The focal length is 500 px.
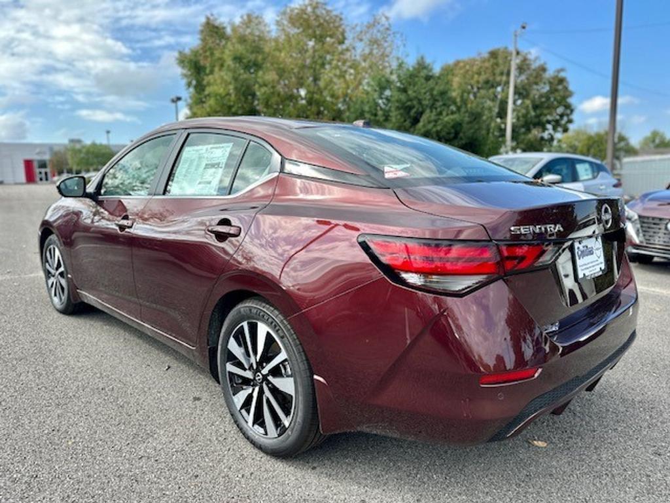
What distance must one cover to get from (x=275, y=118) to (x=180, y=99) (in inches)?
1433

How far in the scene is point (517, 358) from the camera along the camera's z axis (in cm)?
179

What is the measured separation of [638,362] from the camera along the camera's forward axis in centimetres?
355

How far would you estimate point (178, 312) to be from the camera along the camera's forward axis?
282 cm

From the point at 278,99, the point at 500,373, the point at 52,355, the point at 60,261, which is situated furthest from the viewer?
the point at 278,99

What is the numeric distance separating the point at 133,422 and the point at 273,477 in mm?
936

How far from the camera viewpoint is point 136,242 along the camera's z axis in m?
3.09

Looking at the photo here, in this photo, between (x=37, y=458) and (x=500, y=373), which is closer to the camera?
(x=500, y=373)

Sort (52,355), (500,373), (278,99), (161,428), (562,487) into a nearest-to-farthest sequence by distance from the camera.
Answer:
(500,373) → (562,487) → (161,428) → (52,355) → (278,99)

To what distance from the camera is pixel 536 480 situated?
87.4 inches

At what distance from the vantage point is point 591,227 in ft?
7.03

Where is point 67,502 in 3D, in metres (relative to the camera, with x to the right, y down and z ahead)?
(-1.09, 1.02, 2.05)

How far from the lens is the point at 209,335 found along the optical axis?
8.71 ft

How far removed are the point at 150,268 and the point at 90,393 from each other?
0.84 metres

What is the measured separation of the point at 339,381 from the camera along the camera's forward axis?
2018mm

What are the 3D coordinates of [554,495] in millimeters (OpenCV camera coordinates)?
(924, 1026, 2115)

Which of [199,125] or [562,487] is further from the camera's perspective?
[199,125]

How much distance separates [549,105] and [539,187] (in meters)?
43.7

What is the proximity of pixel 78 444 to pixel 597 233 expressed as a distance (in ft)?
8.61

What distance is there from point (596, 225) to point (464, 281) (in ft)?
2.65

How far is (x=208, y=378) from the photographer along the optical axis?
3.24 meters

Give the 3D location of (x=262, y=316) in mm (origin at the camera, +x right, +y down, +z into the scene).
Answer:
(-326, 294, 2270)
